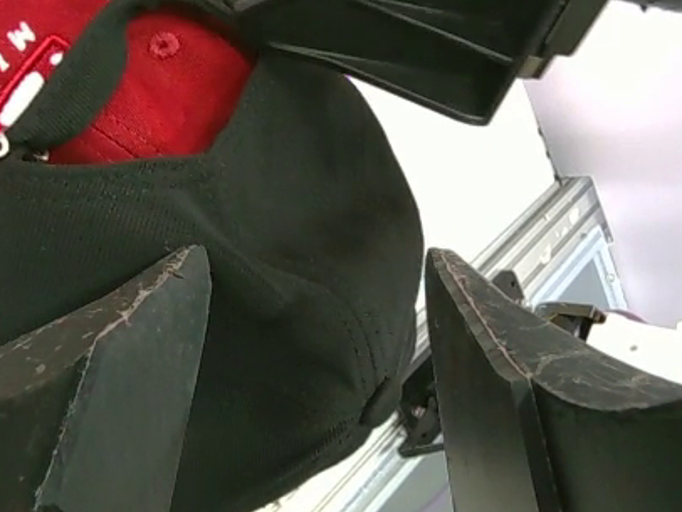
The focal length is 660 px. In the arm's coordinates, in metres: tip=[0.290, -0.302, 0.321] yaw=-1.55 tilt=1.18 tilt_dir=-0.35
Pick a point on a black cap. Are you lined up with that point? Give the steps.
Black cap: pixel (199, 232)
Going straight down, the gripper lands at: (256, 264)
Error right in the image ≈ -0.015 m
Error up in the image ≈ 0.008 m
Image right, in the arm's axes = (cos(yaw), sin(yaw)) = (cos(-1.55), sin(-1.55)) = (0.021, -1.000)
Image up, in the arm's axes = (-sin(yaw), cos(yaw)) = (1.000, 0.021)
Move = error right × image right + error up × image up = -0.015 × (0.021, -1.000) + 0.008 × (1.000, 0.021) = (0.008, 0.015) m
Target = tip + move = (0.290, -0.302) + (0.008, 0.015) = (0.298, -0.287) m
Distance to move = √(0.008² + 0.015²) = 0.017 m
Lined up (within 0.02 m)? 0.017 < 0.02, so yes
